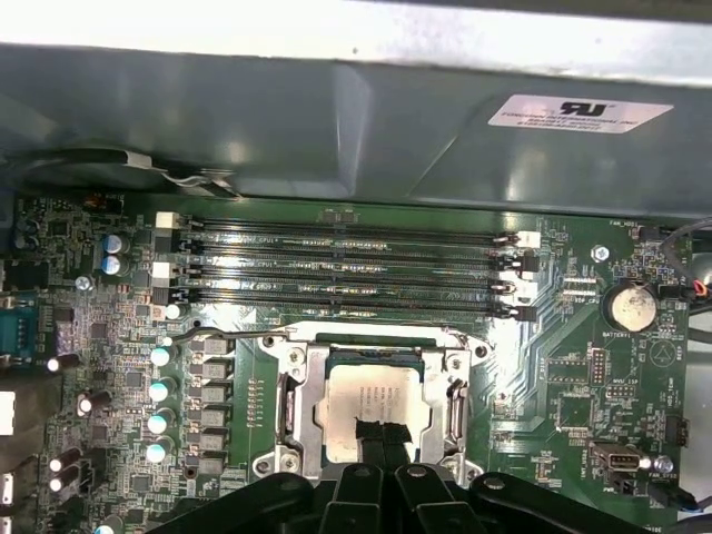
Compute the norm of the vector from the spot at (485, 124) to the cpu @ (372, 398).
13.0cm
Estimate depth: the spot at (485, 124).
9.5cm
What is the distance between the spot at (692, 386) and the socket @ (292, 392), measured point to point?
19.6cm
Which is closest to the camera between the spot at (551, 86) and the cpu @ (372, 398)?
The spot at (551, 86)
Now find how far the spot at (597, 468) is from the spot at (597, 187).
13.4cm
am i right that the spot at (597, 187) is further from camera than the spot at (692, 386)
Nope
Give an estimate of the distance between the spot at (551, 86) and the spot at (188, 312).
16.9cm
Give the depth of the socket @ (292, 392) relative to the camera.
19.2cm
